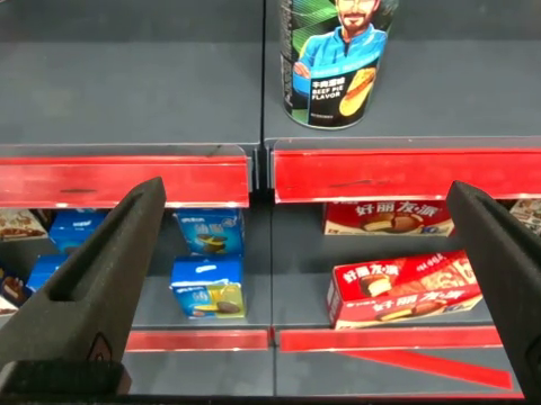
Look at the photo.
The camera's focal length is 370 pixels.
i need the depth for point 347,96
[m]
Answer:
0.266 metres.
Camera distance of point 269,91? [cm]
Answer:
31.2 centimetres.
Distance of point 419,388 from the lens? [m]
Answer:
0.884 metres.
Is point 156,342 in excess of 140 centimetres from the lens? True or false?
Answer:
False.
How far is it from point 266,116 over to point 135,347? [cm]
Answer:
49.9 centimetres.
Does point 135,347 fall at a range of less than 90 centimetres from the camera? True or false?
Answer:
True.
